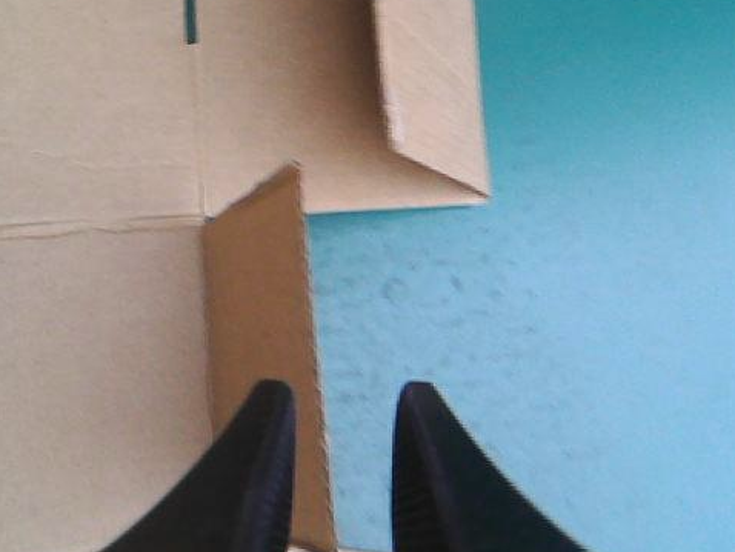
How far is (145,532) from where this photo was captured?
0.253 feet

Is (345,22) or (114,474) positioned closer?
(114,474)

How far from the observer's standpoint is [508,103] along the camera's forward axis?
0.29 meters

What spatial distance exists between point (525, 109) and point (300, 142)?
0.304 ft

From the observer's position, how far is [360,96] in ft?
0.89

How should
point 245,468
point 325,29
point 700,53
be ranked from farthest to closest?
1. point 700,53
2. point 325,29
3. point 245,468

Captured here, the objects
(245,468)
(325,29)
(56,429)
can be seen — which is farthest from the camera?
(325,29)

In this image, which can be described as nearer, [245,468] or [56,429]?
[245,468]

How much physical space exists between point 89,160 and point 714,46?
26.2cm

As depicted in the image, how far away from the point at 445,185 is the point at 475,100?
36 millimetres

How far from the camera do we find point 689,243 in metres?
0.32

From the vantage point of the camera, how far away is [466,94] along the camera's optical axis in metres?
0.29

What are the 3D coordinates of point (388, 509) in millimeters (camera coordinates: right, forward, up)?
(7, 264, -79)

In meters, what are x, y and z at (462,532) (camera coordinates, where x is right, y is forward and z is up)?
(0.010, 0.080, -0.026)

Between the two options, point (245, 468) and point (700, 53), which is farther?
point (700, 53)

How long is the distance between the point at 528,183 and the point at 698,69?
3.93 inches

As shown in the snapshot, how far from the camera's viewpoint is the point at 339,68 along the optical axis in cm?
27.1

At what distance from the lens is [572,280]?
0.30m

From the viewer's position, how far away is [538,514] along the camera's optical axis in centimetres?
8.5

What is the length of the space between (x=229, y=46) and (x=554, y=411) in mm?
177

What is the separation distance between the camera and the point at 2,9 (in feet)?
0.77

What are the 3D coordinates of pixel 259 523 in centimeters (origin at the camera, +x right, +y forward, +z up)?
(-1.1, 8.1, -2.6)
